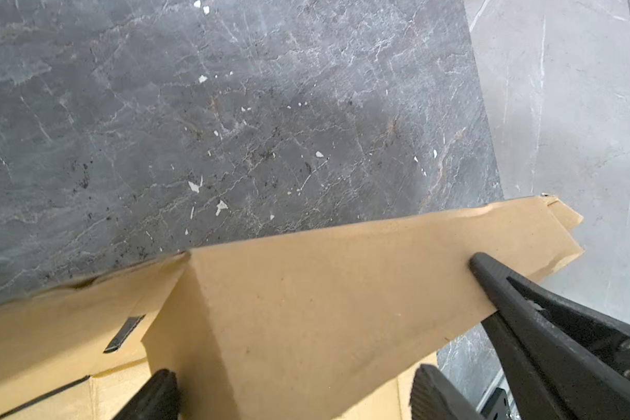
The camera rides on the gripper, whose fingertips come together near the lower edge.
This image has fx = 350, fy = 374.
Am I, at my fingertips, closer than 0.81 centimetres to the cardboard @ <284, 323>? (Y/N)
N
